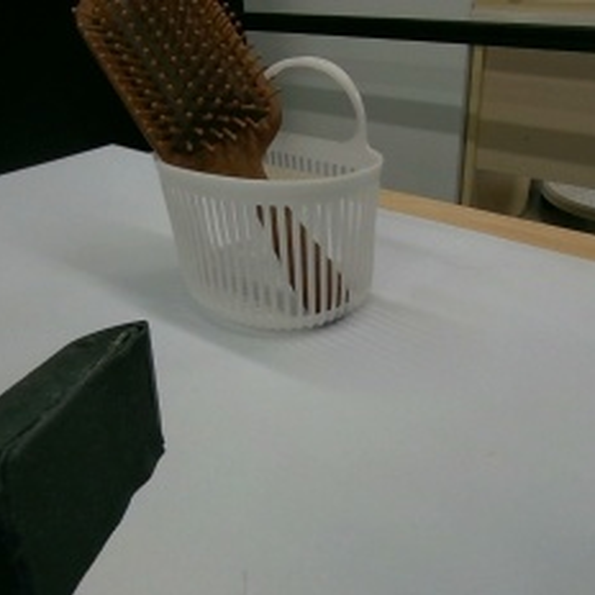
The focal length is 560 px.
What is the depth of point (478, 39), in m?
1.085
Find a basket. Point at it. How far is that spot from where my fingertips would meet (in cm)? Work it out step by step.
Where the fingertips would meet: pixel (407, 339), depth ≈ 11.2 cm
Basket: pixel (275, 237), depth ≈ 29.8 cm
Forward = object depth - fingertip depth = 29.8 - 11.2 = 18.6 cm
Right of the fingertips ≈ -5.5 cm
Down from the fingertips ≈ -4.4 cm
Straight-line distance = √(forward² + right² + down²) = √(18.6² + (-5.5)² + (-4.4)²) = 19.9 cm
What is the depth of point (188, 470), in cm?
24.3
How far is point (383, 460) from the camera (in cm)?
24.8
